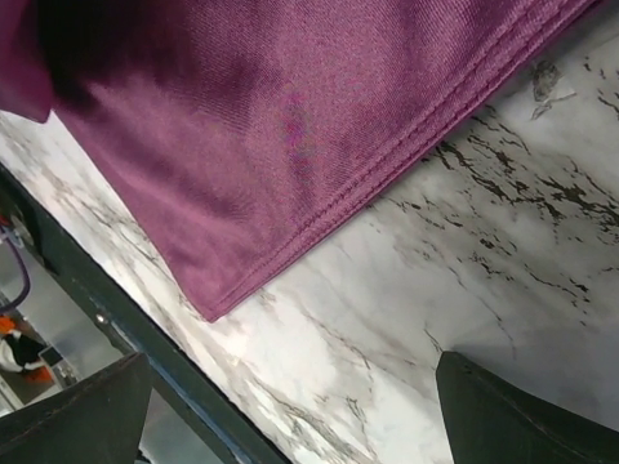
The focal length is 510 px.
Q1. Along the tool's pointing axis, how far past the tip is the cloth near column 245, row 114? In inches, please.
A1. Estimated 2 inches.

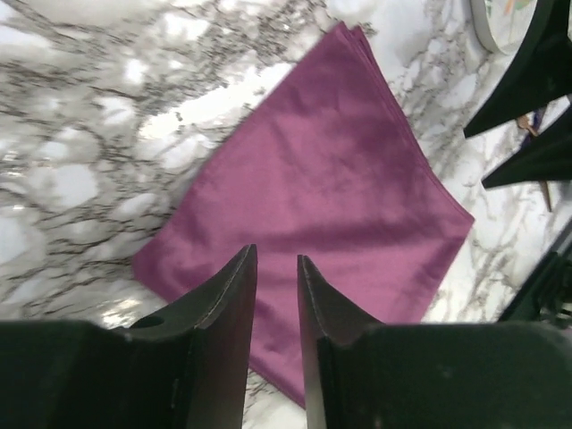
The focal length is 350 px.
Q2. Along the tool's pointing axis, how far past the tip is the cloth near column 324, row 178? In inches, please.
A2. Estimated 4 inches.

